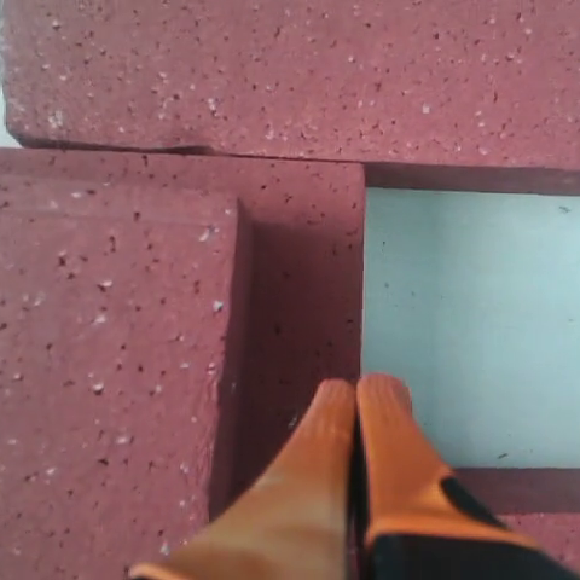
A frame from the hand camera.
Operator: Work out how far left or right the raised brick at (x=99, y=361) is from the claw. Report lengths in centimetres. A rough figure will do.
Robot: left by 6
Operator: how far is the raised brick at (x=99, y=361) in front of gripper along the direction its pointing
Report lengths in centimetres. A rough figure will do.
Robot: 3
